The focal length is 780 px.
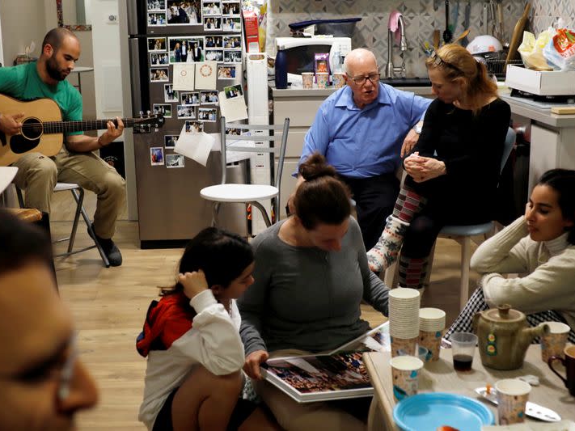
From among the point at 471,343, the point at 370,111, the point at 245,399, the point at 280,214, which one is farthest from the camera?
the point at 280,214

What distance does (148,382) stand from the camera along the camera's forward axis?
202 centimetres

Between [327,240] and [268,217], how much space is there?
2.12m

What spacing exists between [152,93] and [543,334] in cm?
320

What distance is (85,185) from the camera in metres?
4.23

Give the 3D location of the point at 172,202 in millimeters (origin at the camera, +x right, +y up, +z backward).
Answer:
(-679, 77, -4604)

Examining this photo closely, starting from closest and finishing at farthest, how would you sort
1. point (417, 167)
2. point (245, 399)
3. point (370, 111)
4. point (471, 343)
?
point (471, 343) < point (245, 399) < point (417, 167) < point (370, 111)

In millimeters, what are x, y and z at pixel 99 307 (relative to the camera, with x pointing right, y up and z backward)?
(-886, -434, -3658)

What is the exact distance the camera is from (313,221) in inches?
81.8

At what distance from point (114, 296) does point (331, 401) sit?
203 centimetres

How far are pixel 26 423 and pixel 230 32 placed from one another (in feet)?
14.0

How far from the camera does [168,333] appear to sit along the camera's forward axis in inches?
75.4

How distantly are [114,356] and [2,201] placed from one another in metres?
0.86

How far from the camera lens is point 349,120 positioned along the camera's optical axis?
3.72 m

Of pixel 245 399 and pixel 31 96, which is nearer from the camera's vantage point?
pixel 245 399

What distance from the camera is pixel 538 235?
7.13 ft

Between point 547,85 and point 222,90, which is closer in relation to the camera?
point 547,85

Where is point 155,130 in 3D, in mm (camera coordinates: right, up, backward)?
(-763, 491, -4505)

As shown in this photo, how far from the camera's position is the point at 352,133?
3.70 meters

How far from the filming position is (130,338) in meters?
3.28

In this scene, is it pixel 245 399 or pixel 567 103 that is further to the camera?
pixel 567 103

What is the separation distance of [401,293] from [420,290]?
1604mm

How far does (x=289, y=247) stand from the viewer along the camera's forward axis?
2155 mm
